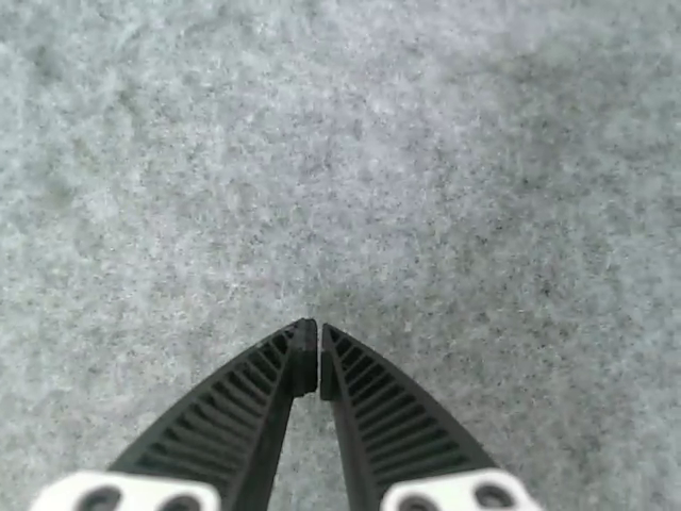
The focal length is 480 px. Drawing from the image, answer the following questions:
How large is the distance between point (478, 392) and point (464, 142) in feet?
0.24

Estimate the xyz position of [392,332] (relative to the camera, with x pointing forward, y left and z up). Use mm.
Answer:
(139, -12, -22)

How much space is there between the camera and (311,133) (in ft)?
0.48

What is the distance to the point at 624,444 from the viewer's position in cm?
13.6

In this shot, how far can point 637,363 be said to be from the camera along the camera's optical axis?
13.8 cm

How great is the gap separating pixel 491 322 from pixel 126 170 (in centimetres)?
11.7

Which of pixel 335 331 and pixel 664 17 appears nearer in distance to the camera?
pixel 335 331

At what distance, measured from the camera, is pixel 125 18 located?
149 millimetres

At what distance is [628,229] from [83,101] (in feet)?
0.55

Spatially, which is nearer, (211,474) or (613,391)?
(211,474)

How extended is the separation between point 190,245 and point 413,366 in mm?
74

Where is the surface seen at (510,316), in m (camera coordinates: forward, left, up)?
(0.140, -0.046, -0.018)

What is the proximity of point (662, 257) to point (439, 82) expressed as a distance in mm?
84

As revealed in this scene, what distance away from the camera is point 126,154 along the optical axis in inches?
5.70

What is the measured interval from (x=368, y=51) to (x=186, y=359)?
0.11 metres

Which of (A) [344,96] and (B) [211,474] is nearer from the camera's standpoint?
(B) [211,474]

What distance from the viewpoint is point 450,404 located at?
0.14 meters

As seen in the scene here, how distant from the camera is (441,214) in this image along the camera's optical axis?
0.469 ft

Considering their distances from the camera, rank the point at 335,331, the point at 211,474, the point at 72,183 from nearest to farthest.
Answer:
1. the point at 211,474
2. the point at 335,331
3. the point at 72,183

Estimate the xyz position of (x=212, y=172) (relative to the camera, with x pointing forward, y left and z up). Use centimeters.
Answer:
(14.4, 4.2, 2.5)

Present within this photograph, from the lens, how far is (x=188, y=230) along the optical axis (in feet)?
0.47

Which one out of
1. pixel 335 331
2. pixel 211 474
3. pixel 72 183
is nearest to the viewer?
pixel 211 474

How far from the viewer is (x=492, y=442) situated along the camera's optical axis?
0.14 meters
